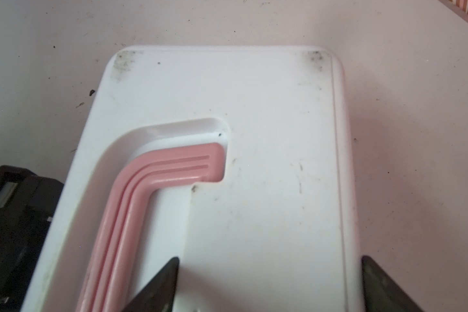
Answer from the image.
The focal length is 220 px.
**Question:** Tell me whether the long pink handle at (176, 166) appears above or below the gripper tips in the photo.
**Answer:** above

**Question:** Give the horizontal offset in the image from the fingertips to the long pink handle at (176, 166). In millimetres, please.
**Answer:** 41 millimetres left

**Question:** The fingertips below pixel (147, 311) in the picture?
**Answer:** no

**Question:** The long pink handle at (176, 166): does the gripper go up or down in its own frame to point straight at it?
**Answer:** up

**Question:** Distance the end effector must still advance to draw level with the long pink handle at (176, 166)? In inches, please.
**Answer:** 1.0 inches

